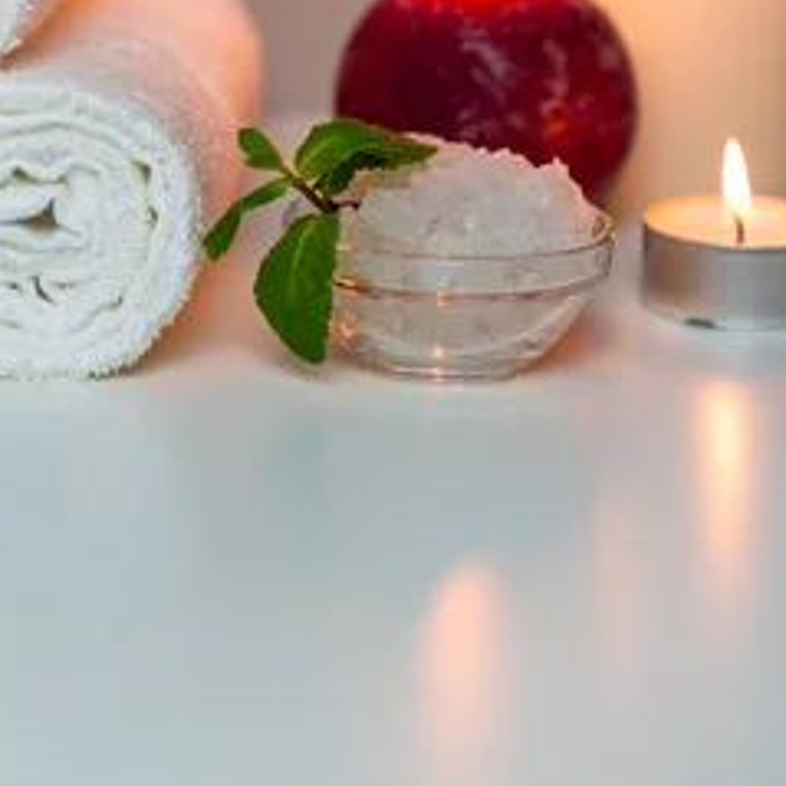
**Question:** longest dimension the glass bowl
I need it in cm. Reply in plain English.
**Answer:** The longest visible dimension of the glass bowl is 5.2 centimetres.

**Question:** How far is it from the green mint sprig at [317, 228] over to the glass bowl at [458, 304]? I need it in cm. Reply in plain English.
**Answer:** The distance separating the green mint sprig at [317, 228] and the glass bowl at [458, 304] is roughly 3.0 centimetres.

